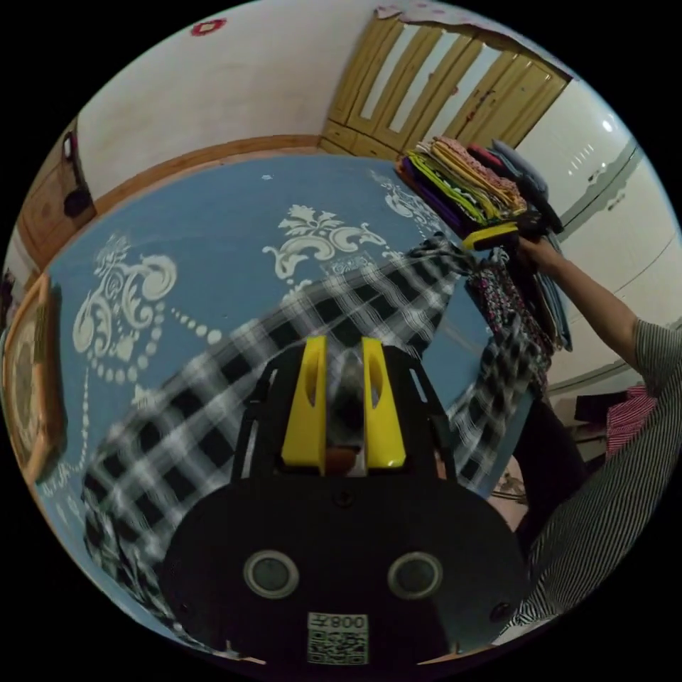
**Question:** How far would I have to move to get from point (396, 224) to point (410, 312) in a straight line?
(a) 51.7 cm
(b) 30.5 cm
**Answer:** (b) 30.5 cm

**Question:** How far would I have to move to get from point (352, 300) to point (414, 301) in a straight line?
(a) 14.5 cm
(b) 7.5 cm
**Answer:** (a) 14.5 cm

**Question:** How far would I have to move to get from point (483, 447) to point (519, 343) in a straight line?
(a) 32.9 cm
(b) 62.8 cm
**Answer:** (a) 32.9 cm

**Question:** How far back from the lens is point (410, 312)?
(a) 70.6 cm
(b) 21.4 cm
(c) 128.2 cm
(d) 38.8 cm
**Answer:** (d) 38.8 cm

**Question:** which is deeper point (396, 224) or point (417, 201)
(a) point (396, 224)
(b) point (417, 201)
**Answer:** (b) point (417, 201)

